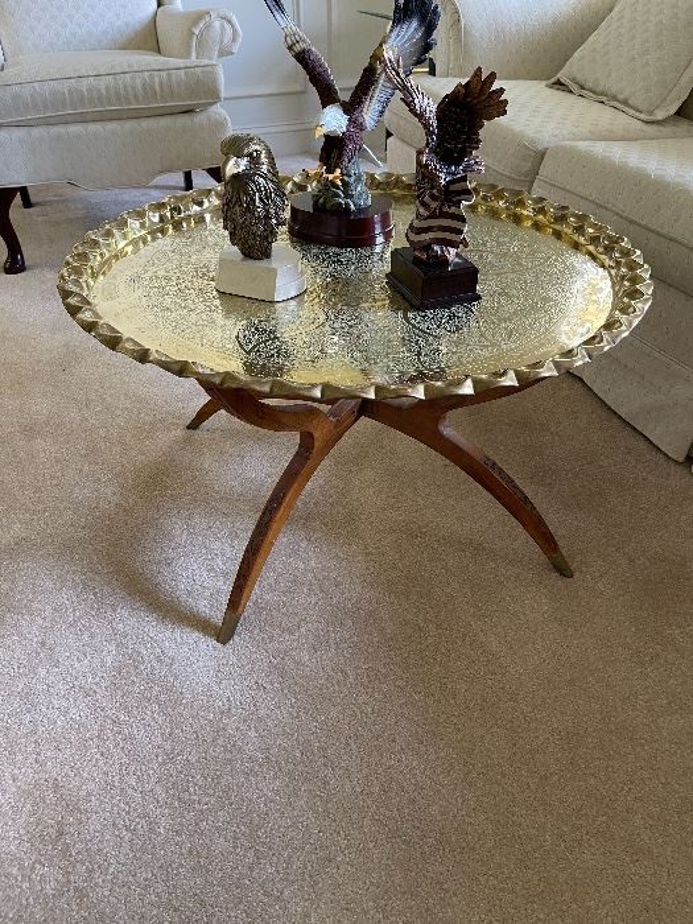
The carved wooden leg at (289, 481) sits 1.86 metres from the camera.
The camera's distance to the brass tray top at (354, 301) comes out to 1.76 metres.
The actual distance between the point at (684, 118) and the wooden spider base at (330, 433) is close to 1.30 metres.
